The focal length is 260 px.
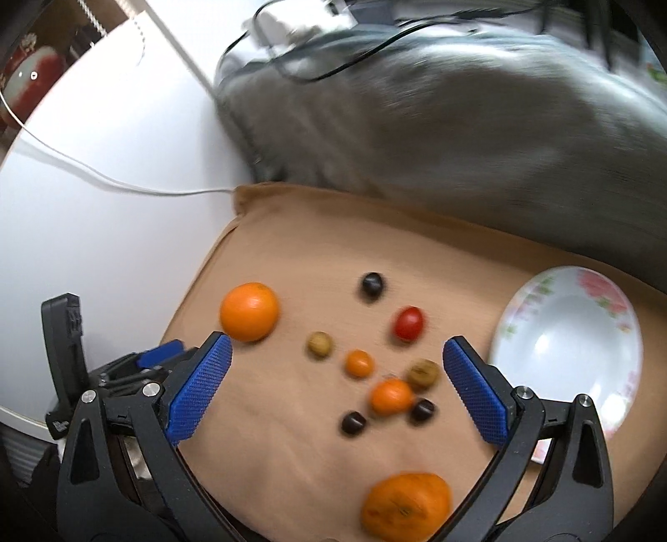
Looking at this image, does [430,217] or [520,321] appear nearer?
[520,321]

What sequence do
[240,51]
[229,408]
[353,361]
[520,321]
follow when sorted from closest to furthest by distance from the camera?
[520,321] < [353,361] < [229,408] < [240,51]

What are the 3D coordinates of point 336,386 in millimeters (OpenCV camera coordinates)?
(1, 116, 221)

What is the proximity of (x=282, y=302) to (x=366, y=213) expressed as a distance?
0.144 meters

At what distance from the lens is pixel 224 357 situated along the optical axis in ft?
0.321

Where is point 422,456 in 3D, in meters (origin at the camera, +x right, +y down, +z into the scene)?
(0.073, 0.163, 0.161)

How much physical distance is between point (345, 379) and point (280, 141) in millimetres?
292

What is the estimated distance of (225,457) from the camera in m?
0.210

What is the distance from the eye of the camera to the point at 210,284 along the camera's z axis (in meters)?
0.342

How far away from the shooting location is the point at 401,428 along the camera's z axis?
18.1 centimetres

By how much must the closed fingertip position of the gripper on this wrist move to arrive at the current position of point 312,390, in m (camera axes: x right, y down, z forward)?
(-0.023, 0.086, 0.097)

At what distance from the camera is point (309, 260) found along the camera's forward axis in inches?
11.88

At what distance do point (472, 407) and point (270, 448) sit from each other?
0.221m

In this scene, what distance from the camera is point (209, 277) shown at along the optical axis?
35.2 centimetres

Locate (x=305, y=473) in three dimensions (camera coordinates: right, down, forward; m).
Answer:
(-0.028, 0.200, 0.182)

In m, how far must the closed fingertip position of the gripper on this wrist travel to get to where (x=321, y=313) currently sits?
0.137

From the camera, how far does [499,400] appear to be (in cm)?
6.1

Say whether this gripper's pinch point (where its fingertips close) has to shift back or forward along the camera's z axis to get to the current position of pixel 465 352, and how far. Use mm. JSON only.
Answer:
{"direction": "back", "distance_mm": 41}

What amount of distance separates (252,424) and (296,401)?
60 mm

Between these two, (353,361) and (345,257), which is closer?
(353,361)

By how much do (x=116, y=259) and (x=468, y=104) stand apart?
0.412m

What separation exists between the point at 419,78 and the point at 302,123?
0.494 feet

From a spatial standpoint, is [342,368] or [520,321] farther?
[342,368]

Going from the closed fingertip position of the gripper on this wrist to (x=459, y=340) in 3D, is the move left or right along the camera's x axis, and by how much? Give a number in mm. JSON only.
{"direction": "right", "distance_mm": 51}

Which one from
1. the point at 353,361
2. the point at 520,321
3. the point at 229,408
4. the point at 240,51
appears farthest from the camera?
the point at 240,51

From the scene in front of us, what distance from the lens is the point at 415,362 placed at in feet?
0.679

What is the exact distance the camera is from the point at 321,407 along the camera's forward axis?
0.214 m
